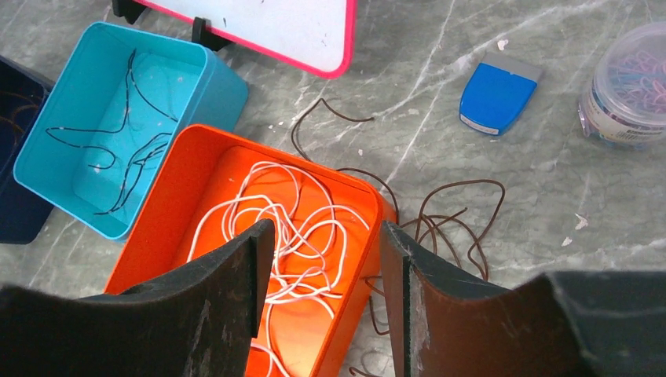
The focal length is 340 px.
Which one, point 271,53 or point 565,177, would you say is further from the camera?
point 271,53

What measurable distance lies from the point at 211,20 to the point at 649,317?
14.53 inches

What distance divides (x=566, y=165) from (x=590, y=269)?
0.235 feet

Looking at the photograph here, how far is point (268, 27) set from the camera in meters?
0.280

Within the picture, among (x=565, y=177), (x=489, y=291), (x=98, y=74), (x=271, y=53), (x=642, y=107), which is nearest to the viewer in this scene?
(x=489, y=291)

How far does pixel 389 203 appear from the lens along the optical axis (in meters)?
0.243

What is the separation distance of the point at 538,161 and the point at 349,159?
0.142 meters

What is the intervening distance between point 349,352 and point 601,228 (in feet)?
0.633

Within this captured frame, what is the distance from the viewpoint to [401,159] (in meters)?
0.274

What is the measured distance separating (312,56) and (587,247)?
0.775 feet

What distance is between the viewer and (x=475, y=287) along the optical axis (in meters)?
0.071

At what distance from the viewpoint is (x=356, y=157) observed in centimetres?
28.6

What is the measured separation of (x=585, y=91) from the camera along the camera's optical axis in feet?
0.714

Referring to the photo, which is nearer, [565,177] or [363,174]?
[565,177]

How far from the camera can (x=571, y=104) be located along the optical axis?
24.3 cm

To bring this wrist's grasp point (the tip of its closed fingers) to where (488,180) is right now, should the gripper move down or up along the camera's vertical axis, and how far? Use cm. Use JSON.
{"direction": "up", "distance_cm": 2.3}

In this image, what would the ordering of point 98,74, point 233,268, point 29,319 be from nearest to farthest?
point 29,319
point 233,268
point 98,74

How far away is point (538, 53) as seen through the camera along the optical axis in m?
0.259

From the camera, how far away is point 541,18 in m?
0.264

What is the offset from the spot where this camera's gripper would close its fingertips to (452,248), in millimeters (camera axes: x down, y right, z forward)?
(26, 88, 97)

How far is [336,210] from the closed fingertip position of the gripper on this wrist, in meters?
0.129

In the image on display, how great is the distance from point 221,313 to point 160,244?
0.252 m

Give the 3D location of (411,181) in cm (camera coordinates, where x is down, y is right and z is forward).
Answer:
(-0.4, 5.6, 26.8)

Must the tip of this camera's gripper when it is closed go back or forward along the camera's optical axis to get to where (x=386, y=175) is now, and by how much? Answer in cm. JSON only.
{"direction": "forward", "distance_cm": 12.6}

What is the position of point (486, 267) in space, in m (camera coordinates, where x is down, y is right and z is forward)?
(0.055, 0.101, 0.233)

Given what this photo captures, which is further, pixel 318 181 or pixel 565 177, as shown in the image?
pixel 318 181

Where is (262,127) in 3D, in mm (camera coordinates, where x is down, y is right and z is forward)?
(-56, -73, 324)
